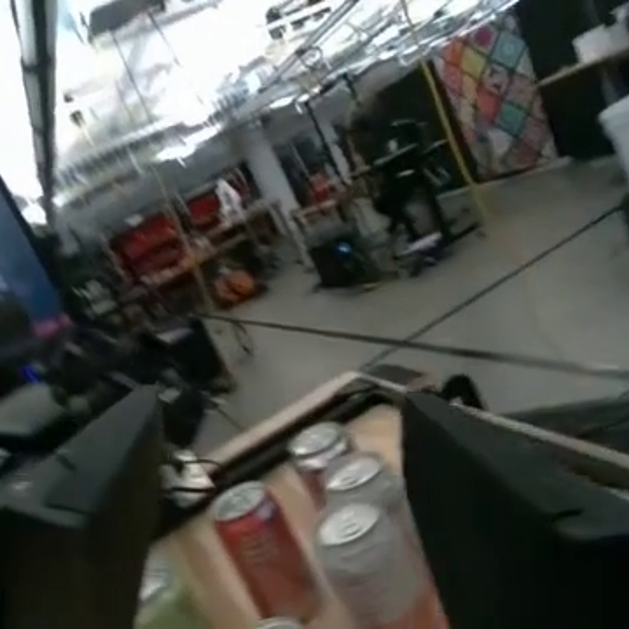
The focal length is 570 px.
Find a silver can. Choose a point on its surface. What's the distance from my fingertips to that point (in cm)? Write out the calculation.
Where the fingertips would meet: pixel (287, 413), depth ≈ 10.9 cm
Silver can: pixel (320, 444), depth ≈ 55.8 cm
Forward = object depth - fingertip depth = 55.8 - 10.9 = 44.9 cm
Right of the fingertips ≈ 7.6 cm
Down from the fingertips ≈ 10.8 cm
Total distance = √(forward² + right² + down²) = √(44.9² + 7.6² + 10.8²) = 46.8 cm
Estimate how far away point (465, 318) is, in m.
3.314
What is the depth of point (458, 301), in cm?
349.6
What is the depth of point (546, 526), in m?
0.066
